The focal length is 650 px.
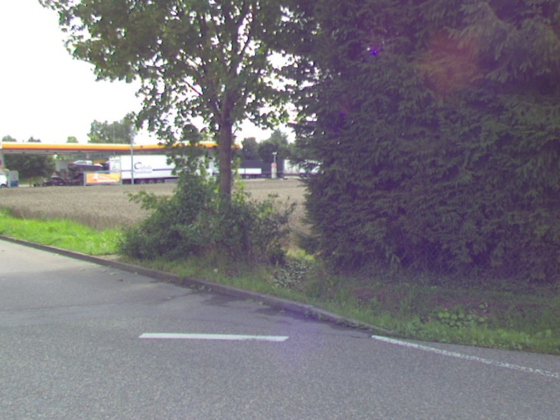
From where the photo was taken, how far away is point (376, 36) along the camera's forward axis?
28.2 ft

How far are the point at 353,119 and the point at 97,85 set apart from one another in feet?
22.0

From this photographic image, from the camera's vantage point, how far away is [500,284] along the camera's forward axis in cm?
831

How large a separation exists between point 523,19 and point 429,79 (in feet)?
4.55

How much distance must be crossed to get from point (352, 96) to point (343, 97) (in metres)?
0.29

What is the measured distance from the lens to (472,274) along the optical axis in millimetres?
8572

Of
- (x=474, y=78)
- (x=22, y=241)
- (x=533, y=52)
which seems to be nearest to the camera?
(x=533, y=52)

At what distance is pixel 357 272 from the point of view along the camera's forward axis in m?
9.54

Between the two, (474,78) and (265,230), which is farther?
(265,230)

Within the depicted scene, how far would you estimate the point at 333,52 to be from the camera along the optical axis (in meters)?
8.53

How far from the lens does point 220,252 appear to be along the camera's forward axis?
1108 centimetres

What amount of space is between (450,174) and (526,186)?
93cm

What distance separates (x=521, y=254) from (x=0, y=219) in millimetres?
18105

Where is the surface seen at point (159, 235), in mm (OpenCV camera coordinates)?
(-2157, 437, 11743)

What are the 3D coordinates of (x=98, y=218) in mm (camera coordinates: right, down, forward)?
(-5050, 208, 18313)

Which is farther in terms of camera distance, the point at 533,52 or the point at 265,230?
the point at 265,230

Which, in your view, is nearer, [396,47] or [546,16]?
[546,16]

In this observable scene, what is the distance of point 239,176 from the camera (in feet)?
41.3

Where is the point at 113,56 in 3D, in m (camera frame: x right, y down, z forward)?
(-2.87, -2.57, 11.15)

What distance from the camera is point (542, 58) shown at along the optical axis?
736cm

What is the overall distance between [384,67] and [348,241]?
2.50 meters

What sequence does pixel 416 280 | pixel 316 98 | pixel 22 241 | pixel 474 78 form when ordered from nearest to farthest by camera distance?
pixel 474 78
pixel 416 280
pixel 316 98
pixel 22 241

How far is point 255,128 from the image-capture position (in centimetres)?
1136
